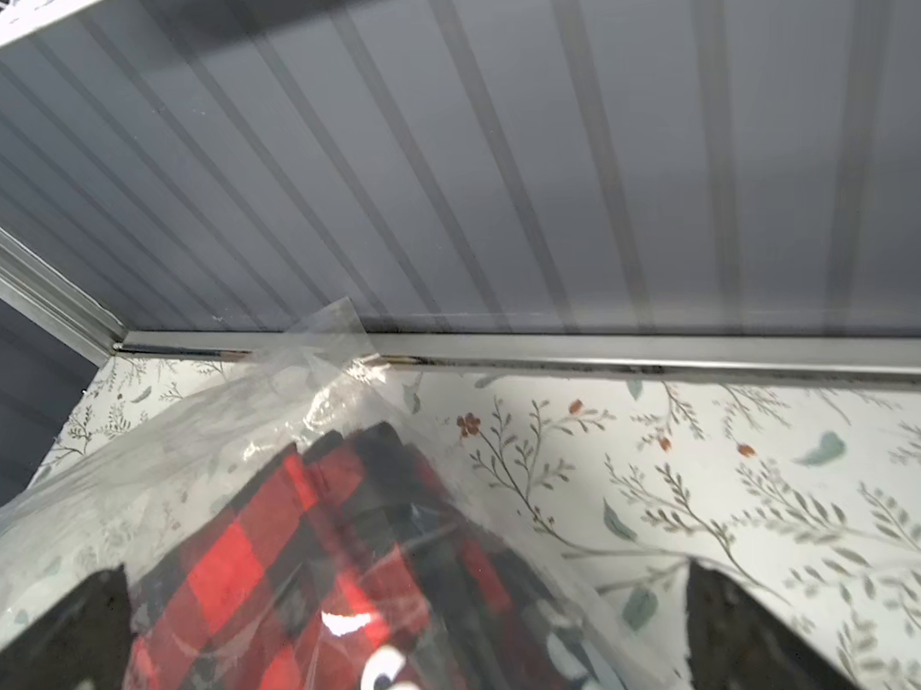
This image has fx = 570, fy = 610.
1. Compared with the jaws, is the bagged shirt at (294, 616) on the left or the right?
Going by the photo, left.
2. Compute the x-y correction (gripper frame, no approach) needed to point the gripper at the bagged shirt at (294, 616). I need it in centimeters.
Move 5.8 cm to the left and 16.9 cm down.
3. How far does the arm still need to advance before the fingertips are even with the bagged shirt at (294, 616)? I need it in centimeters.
Estimated 11.4 cm.
